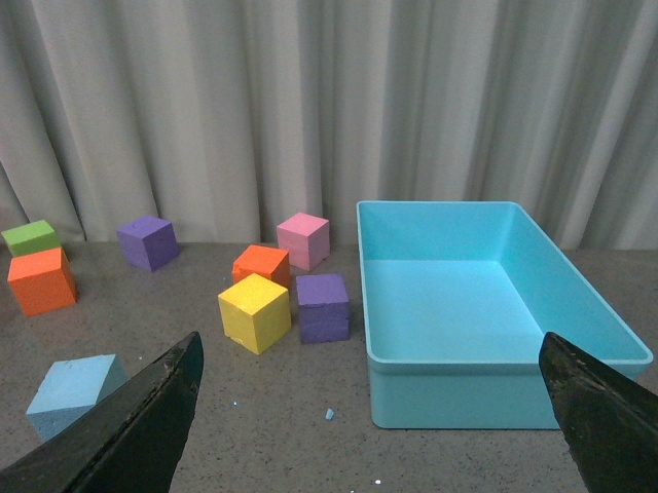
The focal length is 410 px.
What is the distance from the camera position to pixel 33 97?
1.954 ft

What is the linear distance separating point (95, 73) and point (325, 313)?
1.493ft

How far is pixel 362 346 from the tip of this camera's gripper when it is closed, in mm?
393

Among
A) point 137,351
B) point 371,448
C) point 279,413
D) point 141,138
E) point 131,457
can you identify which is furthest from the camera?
point 141,138

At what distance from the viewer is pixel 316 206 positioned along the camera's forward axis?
69.3cm

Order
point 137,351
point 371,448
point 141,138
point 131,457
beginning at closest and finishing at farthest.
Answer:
point 131,457 → point 371,448 → point 137,351 → point 141,138

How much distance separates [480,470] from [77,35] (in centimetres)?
68.2

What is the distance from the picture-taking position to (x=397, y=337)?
494 mm

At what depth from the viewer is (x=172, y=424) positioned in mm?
83

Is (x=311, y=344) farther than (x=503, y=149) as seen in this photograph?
No

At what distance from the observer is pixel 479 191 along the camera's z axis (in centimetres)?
71.0

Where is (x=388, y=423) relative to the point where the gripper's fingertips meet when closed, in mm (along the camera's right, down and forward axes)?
(47, 137, 278)

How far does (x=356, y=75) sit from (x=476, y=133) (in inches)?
7.91

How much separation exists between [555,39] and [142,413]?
0.68 m

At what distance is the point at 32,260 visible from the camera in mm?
543

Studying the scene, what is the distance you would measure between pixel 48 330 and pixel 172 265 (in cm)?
18.6

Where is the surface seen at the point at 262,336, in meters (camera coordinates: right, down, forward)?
(-0.076, 0.097, 0.467)

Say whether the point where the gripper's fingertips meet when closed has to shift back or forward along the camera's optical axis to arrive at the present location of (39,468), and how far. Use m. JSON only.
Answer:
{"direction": "back", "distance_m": 0.041}

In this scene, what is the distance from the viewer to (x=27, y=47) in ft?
1.87

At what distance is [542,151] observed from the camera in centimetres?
62.6

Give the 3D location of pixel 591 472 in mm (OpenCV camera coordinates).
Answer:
(53, 45, 82)

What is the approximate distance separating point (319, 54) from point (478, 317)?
0.43 m

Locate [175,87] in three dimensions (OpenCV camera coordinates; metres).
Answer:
(-0.222, -0.236, 0.586)

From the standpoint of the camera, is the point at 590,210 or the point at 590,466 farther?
the point at 590,210

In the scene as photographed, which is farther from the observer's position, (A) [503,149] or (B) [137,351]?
(A) [503,149]

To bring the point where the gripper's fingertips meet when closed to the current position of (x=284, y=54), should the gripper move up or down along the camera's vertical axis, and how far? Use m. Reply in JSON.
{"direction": "up", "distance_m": 0.297}

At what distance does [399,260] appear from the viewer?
648mm
